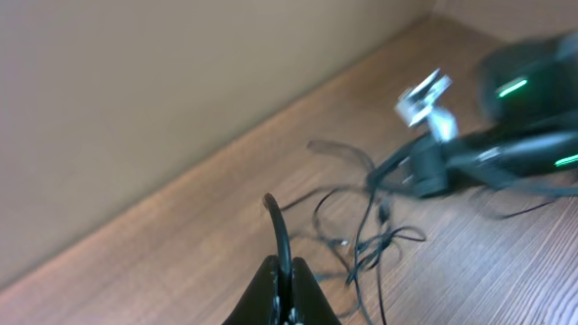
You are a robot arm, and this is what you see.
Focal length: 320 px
Q1. Is the camera closer to the spot at column 154, row 221 than to the spot at column 49, row 112? Return JSON.
A1. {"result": false}

Q2. Judge whether the spot at column 526, row 123 lies more than 40 cm away from the camera. Return JSON.
A2. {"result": false}

Q3. distance the spot at column 526, row 123 and the spot at column 181, row 95
(in cm) A rough figure will do. Return JSON.
A3. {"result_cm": 44}

Q4. Does the spot at column 426, row 216 sit beyond the 130 cm mark from the camera? Return JSON.
A4. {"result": false}

Q5. Need to know the nearer one: the spot at column 181, row 95 or the spot at column 460, row 178. Return JSON.
A5. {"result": "spot at column 460, row 178"}

